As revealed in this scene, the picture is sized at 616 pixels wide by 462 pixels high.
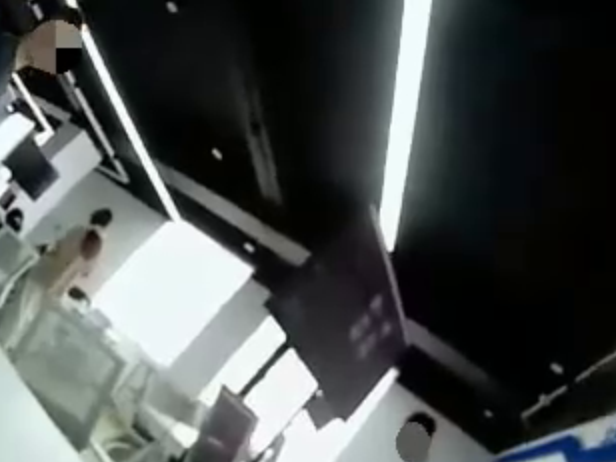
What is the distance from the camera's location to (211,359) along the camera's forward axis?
4657 mm

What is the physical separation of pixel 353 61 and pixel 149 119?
277.9 centimetres

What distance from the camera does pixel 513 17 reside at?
1599 mm

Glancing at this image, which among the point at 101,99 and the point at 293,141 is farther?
the point at 101,99

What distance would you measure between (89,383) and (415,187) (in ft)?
7.47

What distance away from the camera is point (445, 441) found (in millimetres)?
4016

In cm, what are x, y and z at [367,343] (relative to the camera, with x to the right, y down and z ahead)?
(16.5, 30.9, 114.2)

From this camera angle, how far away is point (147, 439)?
197.6 centimetres

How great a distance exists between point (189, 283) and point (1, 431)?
480.0cm

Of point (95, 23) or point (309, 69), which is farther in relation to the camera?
point (95, 23)

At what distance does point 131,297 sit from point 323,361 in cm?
468.2

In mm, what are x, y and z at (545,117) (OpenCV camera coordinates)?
(1145, -644, 1841)

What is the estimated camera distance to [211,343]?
4.77 meters

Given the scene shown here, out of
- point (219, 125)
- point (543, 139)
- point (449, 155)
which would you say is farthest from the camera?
point (219, 125)

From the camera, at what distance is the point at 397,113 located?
198.1 cm

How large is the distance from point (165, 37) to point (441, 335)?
12.045 ft

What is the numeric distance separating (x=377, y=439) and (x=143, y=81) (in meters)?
4.50

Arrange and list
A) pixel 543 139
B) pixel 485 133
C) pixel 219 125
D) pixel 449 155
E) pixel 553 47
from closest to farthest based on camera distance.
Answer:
pixel 553 47, pixel 543 139, pixel 485 133, pixel 449 155, pixel 219 125

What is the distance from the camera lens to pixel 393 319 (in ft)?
3.95

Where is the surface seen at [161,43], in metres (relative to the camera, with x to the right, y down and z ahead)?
(-1.230, -1.693, 3.255)

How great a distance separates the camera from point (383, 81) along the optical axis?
2.40 meters

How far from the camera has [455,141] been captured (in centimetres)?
234.5

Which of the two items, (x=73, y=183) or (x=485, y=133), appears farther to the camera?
(x=73, y=183)
